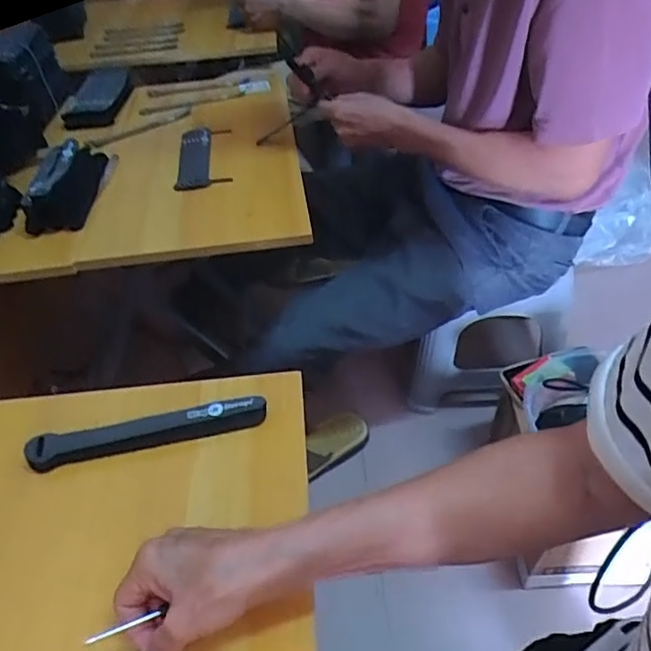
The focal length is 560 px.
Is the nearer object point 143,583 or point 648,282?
point 143,583

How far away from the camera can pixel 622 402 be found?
0.952 feet

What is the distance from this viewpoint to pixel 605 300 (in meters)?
1.410

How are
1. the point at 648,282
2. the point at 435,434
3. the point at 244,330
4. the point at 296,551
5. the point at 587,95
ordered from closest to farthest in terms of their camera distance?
the point at 296,551 < the point at 587,95 < the point at 435,434 < the point at 244,330 < the point at 648,282

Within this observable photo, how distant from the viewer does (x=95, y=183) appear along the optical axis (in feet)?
2.614

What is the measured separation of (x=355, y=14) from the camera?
1.207 m

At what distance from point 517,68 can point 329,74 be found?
28.2 centimetres

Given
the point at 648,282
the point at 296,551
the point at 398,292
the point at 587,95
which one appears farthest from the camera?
the point at 648,282

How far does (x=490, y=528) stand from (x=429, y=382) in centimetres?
74.3

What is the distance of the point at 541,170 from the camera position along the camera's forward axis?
70.1 cm

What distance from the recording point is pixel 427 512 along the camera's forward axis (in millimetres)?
337

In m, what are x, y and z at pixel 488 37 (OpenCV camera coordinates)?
(0.233, -0.411, 0.807)

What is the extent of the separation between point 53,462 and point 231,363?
632 millimetres

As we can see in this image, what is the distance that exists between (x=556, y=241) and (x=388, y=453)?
0.472m

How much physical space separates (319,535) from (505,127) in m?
0.630

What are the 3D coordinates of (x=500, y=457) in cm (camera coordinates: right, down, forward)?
(10.9, 8.2, 35.2)

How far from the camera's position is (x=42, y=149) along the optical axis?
880 mm

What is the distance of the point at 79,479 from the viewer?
494 mm

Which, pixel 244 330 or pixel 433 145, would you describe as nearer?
pixel 433 145

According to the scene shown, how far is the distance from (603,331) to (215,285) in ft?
3.174

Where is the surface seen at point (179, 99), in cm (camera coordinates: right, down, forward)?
(-27.9, -43.3, 108.2)

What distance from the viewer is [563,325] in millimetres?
1426

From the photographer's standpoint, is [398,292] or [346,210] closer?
[398,292]
